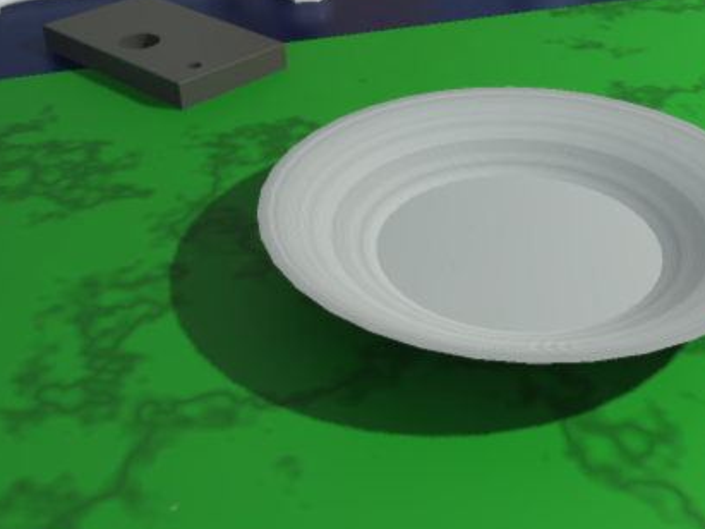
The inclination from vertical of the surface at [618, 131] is 59°.
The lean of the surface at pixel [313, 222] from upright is 59°.
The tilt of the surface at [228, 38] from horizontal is 0°.
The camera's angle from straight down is 56°.
